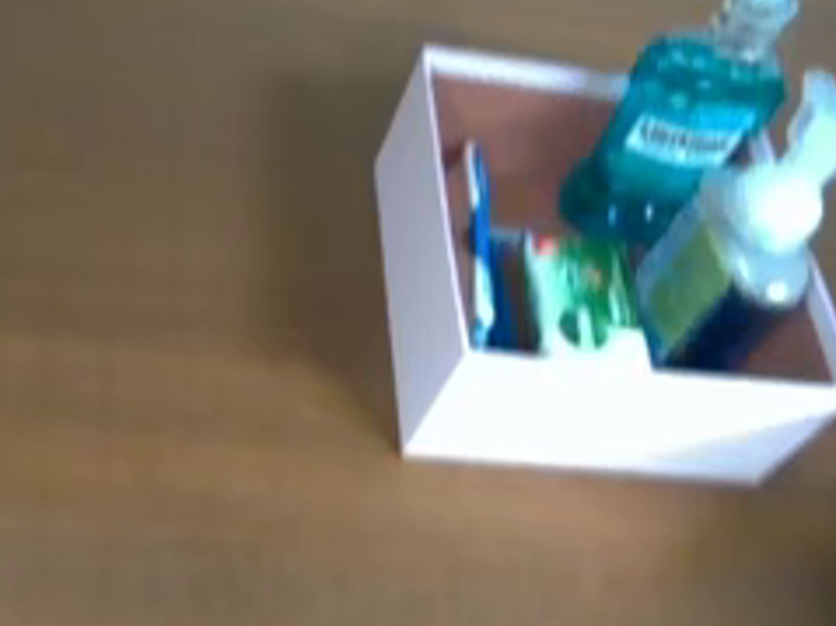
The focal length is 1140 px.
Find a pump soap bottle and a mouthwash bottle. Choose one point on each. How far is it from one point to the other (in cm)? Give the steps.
Pump soap bottle: pixel (725, 278), depth ≈ 53.6 cm
Mouthwash bottle: pixel (701, 103), depth ≈ 57.3 cm
Offset across the image ≈ 8.9 cm
Depth offset = 57.3 - 53.6 = 3.7 cm
Straight-line distance = sqrt(offset across the image^2 + depth offset^2) = sqrt(8.9^2 + 3.7^2) = 9.6 cm
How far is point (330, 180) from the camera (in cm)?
64.8
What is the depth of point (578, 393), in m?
0.50
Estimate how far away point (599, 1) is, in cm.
81.0
